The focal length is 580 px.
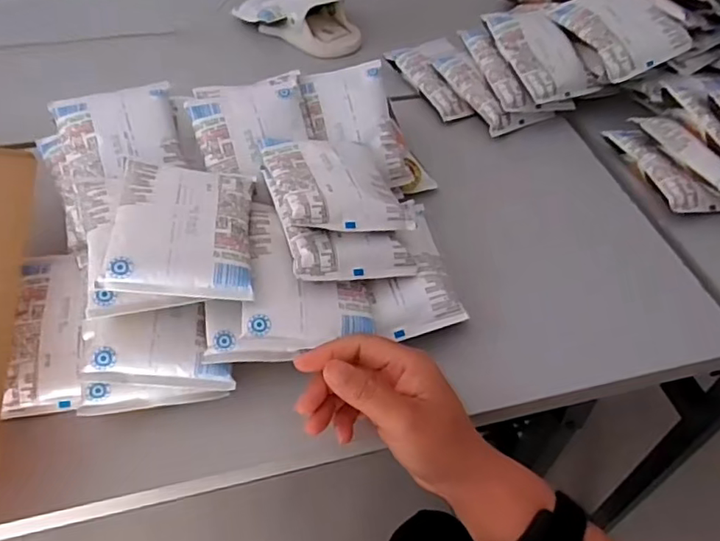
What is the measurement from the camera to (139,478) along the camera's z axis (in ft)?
1.412

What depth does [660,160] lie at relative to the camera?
1.901ft

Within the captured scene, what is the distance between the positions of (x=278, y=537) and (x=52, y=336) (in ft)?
2.457

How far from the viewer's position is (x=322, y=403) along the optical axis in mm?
373

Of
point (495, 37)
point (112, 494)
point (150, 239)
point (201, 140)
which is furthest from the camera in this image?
point (495, 37)

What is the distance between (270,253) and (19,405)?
20.6 cm

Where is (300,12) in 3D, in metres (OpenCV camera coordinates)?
(-0.076, -0.330, 0.737)

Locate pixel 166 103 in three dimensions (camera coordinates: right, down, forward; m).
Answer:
(-0.170, -0.146, 0.503)

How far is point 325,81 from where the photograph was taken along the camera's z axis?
0.549 m

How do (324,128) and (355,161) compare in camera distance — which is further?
(324,128)

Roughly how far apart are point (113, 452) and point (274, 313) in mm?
163

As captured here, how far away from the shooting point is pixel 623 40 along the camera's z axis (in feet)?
2.021

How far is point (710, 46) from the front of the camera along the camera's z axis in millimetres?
688

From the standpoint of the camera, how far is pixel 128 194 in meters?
0.409

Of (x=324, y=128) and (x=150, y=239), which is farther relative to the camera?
(x=324, y=128)

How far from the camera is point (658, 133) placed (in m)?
0.578

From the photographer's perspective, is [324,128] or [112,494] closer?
[112,494]

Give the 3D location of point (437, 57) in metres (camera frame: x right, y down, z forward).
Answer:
(0.091, -0.248, 0.672)

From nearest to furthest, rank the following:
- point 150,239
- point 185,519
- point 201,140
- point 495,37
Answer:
1. point 150,239
2. point 201,140
3. point 495,37
4. point 185,519

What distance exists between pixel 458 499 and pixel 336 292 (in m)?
0.161

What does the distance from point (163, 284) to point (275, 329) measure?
0.079m

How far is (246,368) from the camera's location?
1.390 ft

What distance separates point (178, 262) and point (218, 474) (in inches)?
6.74
